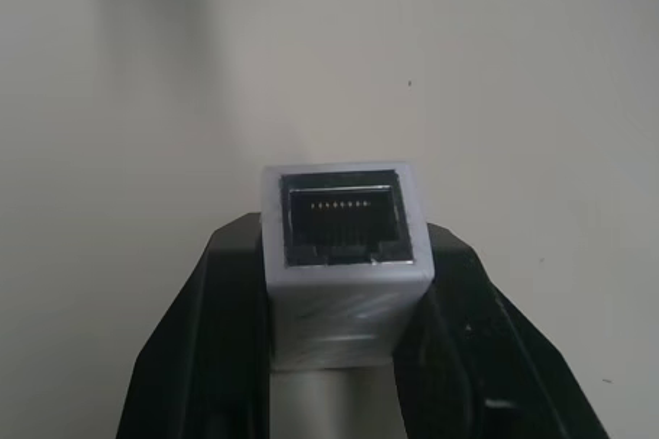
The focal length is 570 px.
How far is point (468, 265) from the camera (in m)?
0.074
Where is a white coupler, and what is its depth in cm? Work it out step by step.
Location: (343, 242)
Edges: (265, 269), (432, 260)
Size in the image = √((432 - 265)² + (269 - 260)²) = 167 px
Real size ≈ 2.1 cm
Depth = focal length × real size / size in the image = 570 × 2.1 / 167 = 7.2 cm
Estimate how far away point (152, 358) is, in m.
0.063
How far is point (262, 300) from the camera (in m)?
0.070
